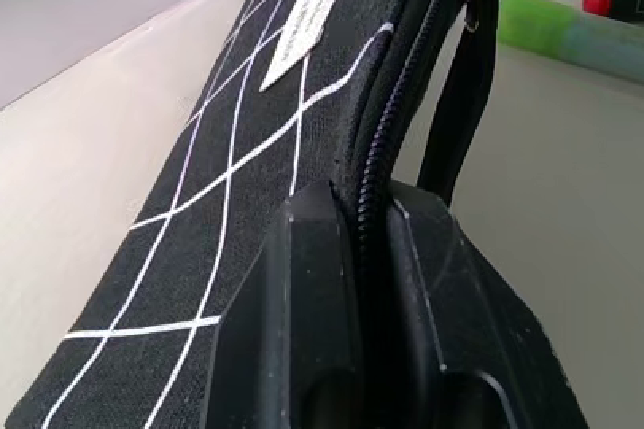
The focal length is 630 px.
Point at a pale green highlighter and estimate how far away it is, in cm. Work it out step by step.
Position in the image: (549, 29)
Edge pixels: (624, 77), (639, 28)
Apparent size = sqrt((639 - 624)^2 + (77 - 28)^2) = 51 px
Real size: about 2.1 cm
Depth = focal length * real size / apparent size = 630 * 2.1 / 51 = 25.9 cm
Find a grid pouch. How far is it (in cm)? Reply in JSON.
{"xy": [315, 85], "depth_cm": 13.4}
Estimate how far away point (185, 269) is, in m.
0.15
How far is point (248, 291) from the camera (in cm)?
7.0
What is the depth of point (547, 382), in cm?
6.1
